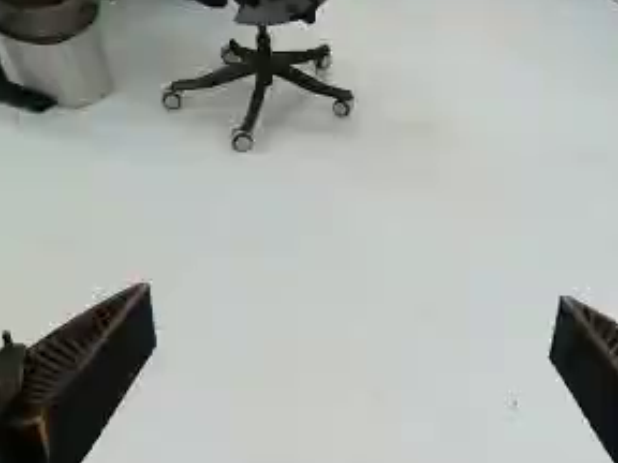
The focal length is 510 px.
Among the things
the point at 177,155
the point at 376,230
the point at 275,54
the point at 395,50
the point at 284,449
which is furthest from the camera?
the point at 395,50

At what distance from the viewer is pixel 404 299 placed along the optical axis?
1.202m

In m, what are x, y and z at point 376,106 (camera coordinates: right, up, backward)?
(0.244, 0.455, -1.809)

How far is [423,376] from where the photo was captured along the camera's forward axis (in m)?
1.065

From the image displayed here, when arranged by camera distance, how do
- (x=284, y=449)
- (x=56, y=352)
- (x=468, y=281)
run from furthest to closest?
(x=468, y=281), (x=284, y=449), (x=56, y=352)

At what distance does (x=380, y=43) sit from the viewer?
2.180 meters

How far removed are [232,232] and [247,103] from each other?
64.5 cm

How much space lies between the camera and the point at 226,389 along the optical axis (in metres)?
1.068

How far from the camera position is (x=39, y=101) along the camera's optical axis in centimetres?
178.4

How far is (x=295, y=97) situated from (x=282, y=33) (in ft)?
1.855

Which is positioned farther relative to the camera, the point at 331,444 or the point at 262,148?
the point at 262,148

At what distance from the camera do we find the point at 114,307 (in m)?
0.168

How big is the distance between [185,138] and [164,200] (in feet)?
1.004

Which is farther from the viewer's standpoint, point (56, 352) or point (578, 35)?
point (578, 35)

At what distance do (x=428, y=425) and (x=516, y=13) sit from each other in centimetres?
217.4

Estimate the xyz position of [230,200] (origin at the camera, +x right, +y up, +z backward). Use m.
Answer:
(-0.217, 0.090, -1.462)

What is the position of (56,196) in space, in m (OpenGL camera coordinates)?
(-0.700, 0.103, -1.491)

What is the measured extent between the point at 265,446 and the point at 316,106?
3.892ft

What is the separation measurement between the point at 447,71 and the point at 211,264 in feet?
4.201

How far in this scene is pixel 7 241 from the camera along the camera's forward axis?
137.0 centimetres

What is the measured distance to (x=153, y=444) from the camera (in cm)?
99.9

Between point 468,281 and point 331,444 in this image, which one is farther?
point 468,281

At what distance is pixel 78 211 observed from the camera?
4.741ft
